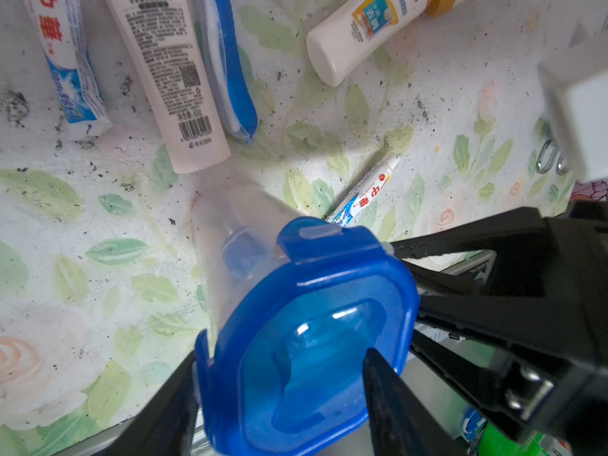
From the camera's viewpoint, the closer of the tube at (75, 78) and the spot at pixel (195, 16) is the tube at (75, 78).
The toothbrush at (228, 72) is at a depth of 160 mm.
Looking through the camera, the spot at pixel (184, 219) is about 190 mm away.
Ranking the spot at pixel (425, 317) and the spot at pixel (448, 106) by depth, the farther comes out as the spot at pixel (448, 106).
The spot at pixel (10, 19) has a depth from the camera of 117 mm.
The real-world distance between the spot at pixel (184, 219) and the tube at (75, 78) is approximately 99 mm.
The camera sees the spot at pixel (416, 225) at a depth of 327 mm.
